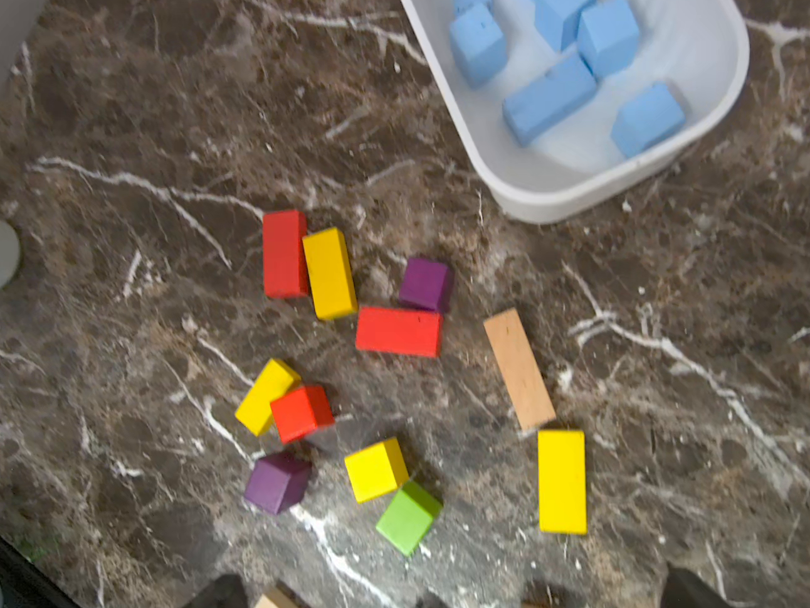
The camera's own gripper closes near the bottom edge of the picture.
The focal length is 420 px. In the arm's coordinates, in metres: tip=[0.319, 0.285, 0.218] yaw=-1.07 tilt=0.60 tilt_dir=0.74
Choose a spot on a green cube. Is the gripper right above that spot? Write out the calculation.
Green cube: pixel (407, 520)
Going straight down, the gripper lands at: (503, 469)
Gap right in the picture ≈ -0.061 m
Gap up in the picture ≈ -0.029 m
Picture right, in the arm's axes = (cos(yaw), sin(yaw)) = (cos(-1.07), sin(-1.07)) = (0.480, -0.877)
Picture up, in the arm's axes = (-sin(yaw), cos(yaw)) = (0.877, 0.480)
Move = gap right · picture right + gap up · picture up = -0.061 · (0.480, -0.877) + (-0.029) · (0.877, 0.480) = (-0.055, 0.040) m
Target = tip + move = (0.319, 0.285) + (-0.055, 0.040) = (0.264, 0.325) m
Length of the move = √((-0.055)² + 0.040²) = 0.068 m
Lined up (within 0.02 m)? 0.068 ≥ 0.02, so no
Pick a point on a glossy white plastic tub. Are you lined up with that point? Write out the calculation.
Glossy white plastic tub: pixel (545, 180)
Going straight down, the gripper lands at: (503, 469)
Gap right in the picture ≈ 0.032 m
Gap up in the picture ≈ 0.193 m
Picture right, in the arm's axes = (cos(yaw), sin(yaw)) = (cos(-1.07), sin(-1.07)) = (0.480, -0.877)
Picture up, in the arm's axes = (-sin(yaw), cos(yaw)) = (0.877, 0.480)
Move = gap right · picture right + gap up · picture up = 0.032 · (0.480, -0.877) + 0.193 · (0.877, 0.480) = (0.185, 0.065) m
Target = tip + move = (0.319, 0.285) + (0.185, 0.065) = (0.504, 0.350) m
Length of the move = √(0.185² + 0.065²) = 0.196 m
Lined up (within 0.02 m)? 0.196 ≥ 0.02, so no
